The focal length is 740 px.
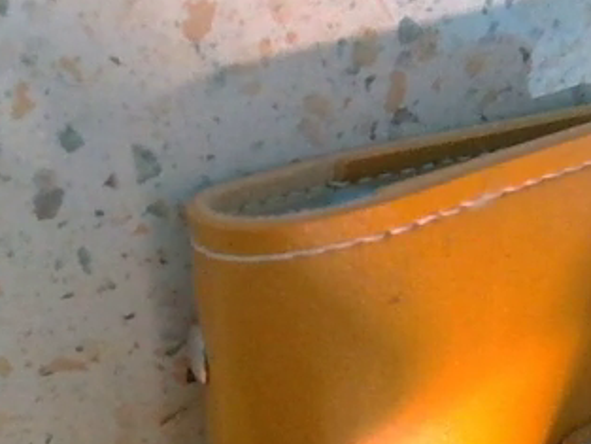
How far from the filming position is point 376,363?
0.076 m

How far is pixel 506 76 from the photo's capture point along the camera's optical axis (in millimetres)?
95

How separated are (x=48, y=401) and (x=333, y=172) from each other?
0.038 m

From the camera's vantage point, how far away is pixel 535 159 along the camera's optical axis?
0.077 meters

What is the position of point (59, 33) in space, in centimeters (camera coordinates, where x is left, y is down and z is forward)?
(1.9, -1.5, 6.1)

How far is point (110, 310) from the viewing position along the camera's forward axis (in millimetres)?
73

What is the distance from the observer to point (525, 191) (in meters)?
0.078

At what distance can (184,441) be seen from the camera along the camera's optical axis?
0.084 m

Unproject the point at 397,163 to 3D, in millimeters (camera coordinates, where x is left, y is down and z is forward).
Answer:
(-11, -6, 83)

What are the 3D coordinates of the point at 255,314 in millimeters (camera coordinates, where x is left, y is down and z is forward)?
(4, 8, 66)

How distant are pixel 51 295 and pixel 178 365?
0.018 meters

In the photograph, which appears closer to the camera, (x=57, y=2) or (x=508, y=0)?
(x=57, y=2)

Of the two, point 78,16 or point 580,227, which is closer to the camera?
point 78,16

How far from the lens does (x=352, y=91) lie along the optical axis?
81 mm

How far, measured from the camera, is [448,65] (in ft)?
0.290

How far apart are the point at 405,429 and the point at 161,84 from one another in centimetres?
4.6

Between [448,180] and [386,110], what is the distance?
16 millimetres

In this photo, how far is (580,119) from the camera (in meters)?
0.098

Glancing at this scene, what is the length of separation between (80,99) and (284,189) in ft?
0.075

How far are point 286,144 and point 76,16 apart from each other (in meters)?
0.026

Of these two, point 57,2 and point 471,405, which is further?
point 471,405
